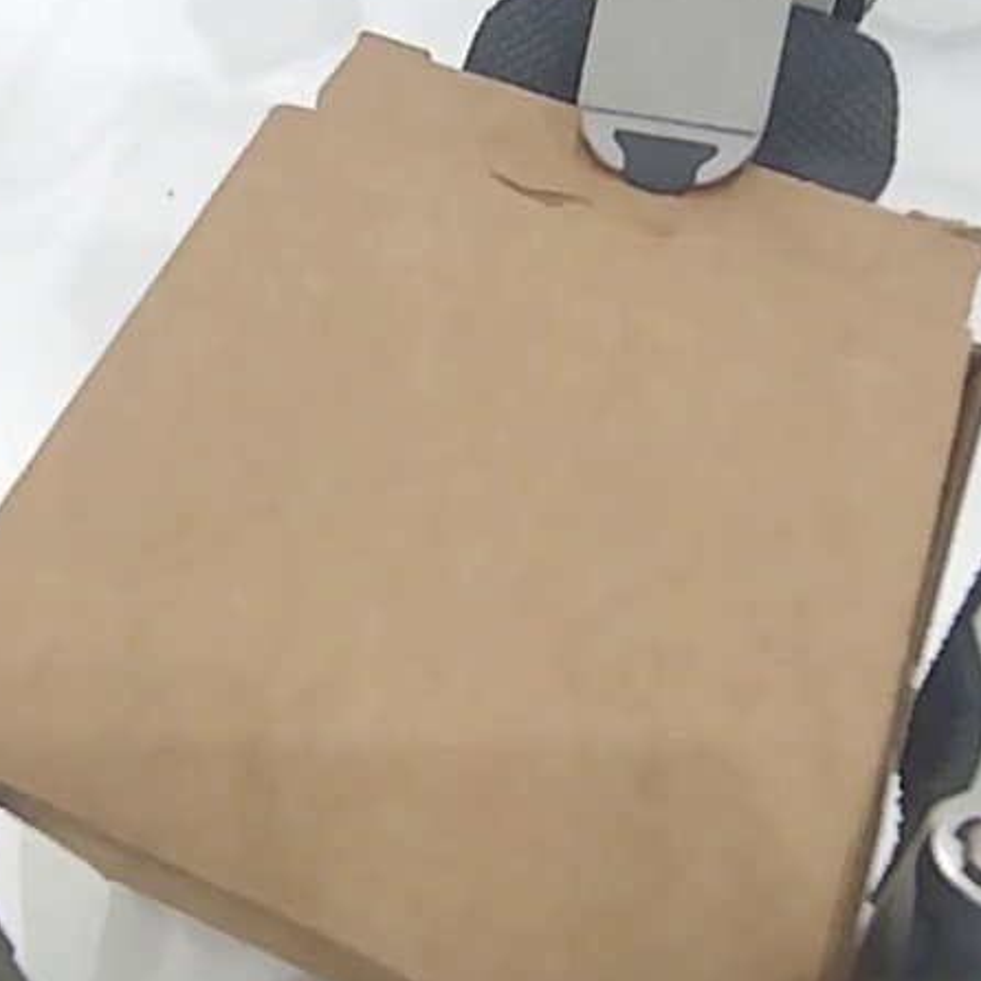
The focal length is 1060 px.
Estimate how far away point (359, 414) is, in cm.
10.7
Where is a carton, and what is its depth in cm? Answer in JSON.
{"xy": [449, 568], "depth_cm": 10.5}
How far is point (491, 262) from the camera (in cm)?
11.6
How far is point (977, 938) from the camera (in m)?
0.08
